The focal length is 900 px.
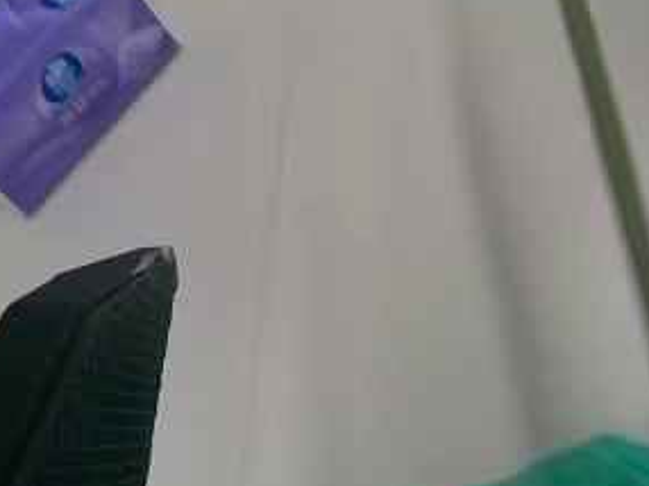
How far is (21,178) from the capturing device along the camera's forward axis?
433mm

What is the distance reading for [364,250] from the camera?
0.336m

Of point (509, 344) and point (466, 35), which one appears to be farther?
point (466, 35)

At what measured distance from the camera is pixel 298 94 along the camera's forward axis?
16.07 inches

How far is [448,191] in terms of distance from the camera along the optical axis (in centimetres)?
33.3

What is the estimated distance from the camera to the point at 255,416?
1.034 feet

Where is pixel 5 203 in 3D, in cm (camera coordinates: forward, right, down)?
(44.6, -15.7, -2.0)

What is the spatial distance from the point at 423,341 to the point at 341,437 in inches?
1.63

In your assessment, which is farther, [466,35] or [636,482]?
[466,35]

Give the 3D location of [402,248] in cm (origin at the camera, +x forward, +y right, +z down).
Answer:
(32.8, 2.9, 0.2)

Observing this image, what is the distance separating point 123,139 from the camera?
0.448 meters

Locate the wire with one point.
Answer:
(604, 105)

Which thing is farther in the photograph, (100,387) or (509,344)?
(509,344)

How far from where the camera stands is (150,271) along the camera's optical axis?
0.097 meters

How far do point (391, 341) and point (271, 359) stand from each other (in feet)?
0.155

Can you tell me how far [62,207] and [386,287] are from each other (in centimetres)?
19.3

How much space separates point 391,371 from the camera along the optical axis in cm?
30.0

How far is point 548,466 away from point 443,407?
0.142 ft
